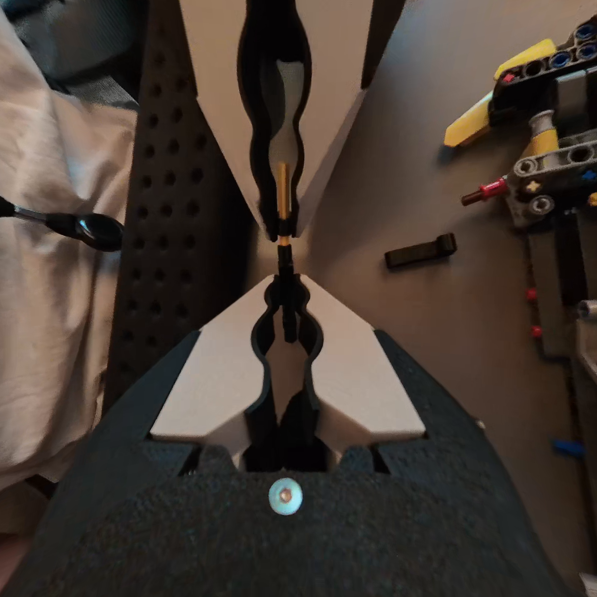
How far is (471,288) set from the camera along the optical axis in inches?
5.40

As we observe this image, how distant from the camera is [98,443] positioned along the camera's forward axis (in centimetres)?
5.9

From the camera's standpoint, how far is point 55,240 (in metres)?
0.193

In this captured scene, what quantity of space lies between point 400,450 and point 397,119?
16.6 cm

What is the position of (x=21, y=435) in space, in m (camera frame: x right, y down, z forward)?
(-0.193, 0.096, 0.183)

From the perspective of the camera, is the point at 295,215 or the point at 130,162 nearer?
the point at 295,215

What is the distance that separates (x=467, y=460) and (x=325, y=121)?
11.5cm

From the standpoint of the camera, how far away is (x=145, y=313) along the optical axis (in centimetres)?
18.1

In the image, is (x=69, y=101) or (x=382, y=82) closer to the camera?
(x=382, y=82)

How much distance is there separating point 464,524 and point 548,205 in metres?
0.116

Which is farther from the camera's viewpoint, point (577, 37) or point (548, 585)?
point (577, 37)

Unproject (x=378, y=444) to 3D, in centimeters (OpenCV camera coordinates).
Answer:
(1.8, 3.3, 6.2)

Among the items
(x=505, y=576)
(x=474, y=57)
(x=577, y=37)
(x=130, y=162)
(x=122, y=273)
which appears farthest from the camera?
(x=130, y=162)

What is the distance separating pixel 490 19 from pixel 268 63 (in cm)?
11.6

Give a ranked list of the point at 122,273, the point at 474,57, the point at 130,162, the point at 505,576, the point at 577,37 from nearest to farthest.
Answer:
the point at 505,576, the point at 577,37, the point at 474,57, the point at 122,273, the point at 130,162

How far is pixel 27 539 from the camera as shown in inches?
8.47

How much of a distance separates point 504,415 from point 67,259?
287 mm

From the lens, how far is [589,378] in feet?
0.368

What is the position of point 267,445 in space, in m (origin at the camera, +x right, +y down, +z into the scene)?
(-0.019, 0.089, 0.164)

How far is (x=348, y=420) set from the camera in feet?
0.216

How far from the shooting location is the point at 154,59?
19.6cm

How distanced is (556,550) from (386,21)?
213 mm

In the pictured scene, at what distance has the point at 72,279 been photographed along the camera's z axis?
0.663ft
